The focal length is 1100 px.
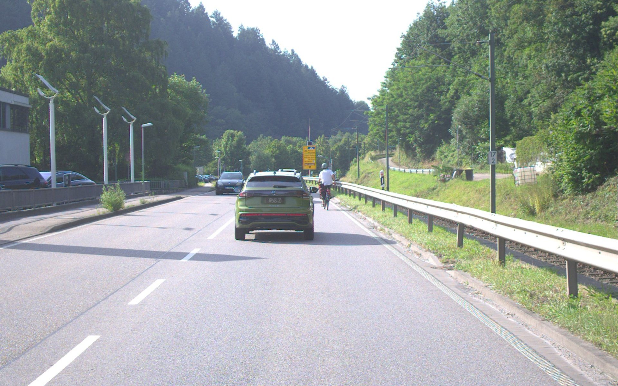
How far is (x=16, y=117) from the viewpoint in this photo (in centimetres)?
6400

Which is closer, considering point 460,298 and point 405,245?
point 460,298

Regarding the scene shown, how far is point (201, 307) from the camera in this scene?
1227 centimetres

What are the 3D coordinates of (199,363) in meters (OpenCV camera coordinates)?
(-0.84, 1.36, 8.63)

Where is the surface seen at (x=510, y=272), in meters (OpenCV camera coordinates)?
(2.68, 1.09, 14.47)

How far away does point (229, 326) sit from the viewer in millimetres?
10822

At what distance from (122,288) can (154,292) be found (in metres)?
0.65

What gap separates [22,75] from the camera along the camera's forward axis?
7264cm

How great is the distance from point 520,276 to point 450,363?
18.2ft

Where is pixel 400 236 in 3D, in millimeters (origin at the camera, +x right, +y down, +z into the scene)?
(2137, 1072, 25202)

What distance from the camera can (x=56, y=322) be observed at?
1096cm

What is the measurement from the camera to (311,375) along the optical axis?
26.9 ft

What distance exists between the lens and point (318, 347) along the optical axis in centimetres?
953

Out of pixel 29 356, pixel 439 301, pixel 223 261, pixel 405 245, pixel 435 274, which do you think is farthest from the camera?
pixel 405 245

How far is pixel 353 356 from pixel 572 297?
12.6 feet

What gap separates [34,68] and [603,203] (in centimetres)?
4474

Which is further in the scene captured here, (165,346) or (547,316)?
(547,316)

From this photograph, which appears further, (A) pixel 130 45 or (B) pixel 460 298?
(A) pixel 130 45

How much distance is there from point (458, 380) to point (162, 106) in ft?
224

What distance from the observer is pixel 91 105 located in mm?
73634

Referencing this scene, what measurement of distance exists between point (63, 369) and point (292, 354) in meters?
1.85

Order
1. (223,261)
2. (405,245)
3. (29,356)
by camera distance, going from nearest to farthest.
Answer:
(29,356) < (223,261) < (405,245)

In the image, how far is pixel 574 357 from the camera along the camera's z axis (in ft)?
29.7
